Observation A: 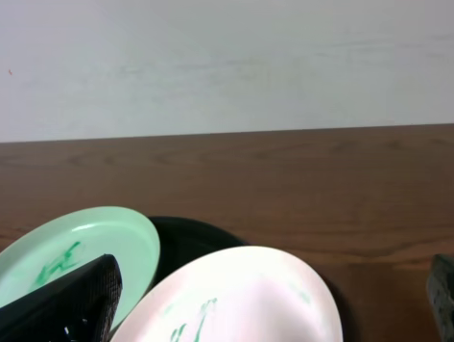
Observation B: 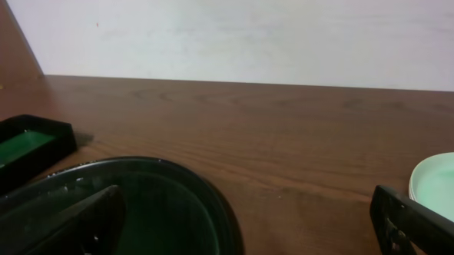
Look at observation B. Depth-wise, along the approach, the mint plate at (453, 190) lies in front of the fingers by 15.7 cm.
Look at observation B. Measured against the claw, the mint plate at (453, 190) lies right.
